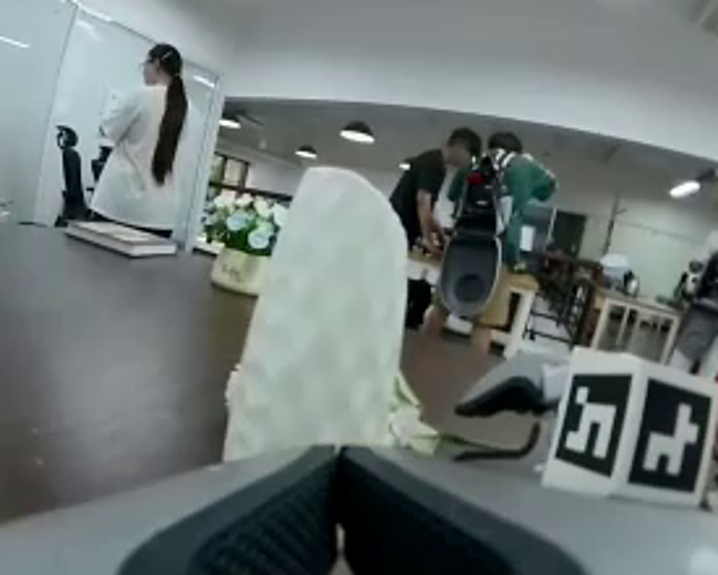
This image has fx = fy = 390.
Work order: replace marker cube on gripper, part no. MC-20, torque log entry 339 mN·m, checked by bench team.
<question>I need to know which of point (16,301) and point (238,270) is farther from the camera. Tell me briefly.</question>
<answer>Point (238,270) lies farther out.</answer>
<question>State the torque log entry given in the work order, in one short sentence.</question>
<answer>The torque log entry is 339 mN·m.</answer>
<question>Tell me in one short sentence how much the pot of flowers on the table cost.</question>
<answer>I can't tell from the photo what the pot of flowers cost.</answer>
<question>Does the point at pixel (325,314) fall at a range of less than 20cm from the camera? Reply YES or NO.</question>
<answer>YES</answer>
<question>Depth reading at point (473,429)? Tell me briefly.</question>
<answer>39.8cm from the camera.</answer>
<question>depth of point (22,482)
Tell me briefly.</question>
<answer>17.2cm, roughly.</answer>
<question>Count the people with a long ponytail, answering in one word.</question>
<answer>One</answer>
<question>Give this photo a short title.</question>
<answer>Gripper's View of a Busy Workspace</answer>
